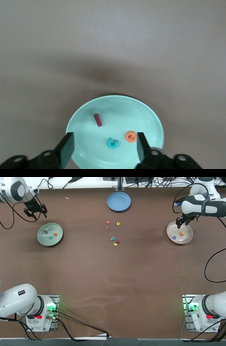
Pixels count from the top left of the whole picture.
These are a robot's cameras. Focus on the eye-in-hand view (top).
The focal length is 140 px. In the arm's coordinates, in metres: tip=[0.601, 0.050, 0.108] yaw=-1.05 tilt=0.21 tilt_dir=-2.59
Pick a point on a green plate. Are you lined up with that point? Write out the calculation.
Green plate: pixel (148, 112)
Going straight down, the gripper lands at: (108, 101)
Error right in the image ~ 0.079 m
Error up in the image ~ -0.023 m
Image right, in the arm's axes = (cos(yaw), sin(yaw)) = (cos(-1.05), sin(-1.05)) = (0.498, -0.867)
Image up, in the arm's axes = (-sin(yaw), cos(yaw)) = (0.867, 0.498)
Move = error right * image right + error up * image up = 0.079 * (0.498, -0.867) + (-0.023) * (0.867, 0.498) = (0.019, -0.080) m
Goal = tip + move = (0.601, 0.050) + (0.019, -0.080) = (0.620, -0.030) m
Length of the move = sqrt(0.019**2 + (-0.080)**2) = 0.082 m
Lined up (within 0.02 m)? 0.082 >= 0.02, so no
